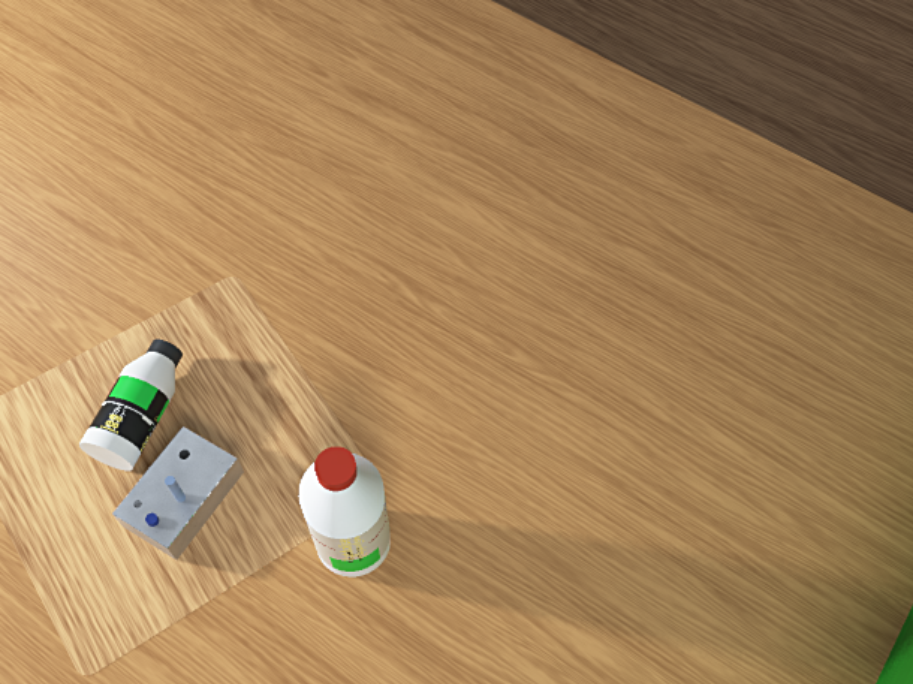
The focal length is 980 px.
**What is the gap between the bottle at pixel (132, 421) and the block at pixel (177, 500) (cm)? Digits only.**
1.8

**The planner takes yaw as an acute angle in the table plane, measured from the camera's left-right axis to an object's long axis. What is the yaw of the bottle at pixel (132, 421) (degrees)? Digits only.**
71

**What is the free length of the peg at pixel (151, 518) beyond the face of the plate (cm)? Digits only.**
0.6

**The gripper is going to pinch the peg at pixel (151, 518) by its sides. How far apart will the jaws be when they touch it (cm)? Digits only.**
1.0

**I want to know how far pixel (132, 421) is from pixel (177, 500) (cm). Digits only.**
8.4

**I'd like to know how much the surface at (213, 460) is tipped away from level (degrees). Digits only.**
0

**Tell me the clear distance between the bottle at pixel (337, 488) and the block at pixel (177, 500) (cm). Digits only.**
8.7

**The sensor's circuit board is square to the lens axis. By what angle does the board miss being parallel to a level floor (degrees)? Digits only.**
30

